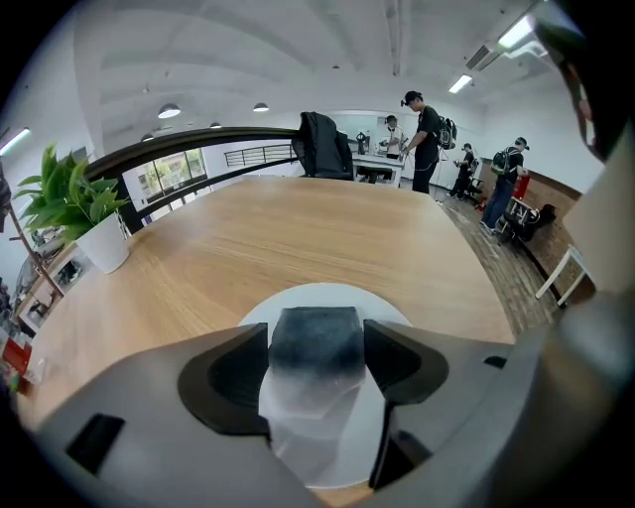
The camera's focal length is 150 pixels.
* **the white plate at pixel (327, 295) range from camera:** 14.3 centimeters
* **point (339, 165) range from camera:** 115.0 centimeters
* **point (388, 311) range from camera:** 12.6 centimeters
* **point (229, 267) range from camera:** 19.0 centimeters
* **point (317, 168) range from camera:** 106.7 centimeters
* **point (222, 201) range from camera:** 41.9 centimeters
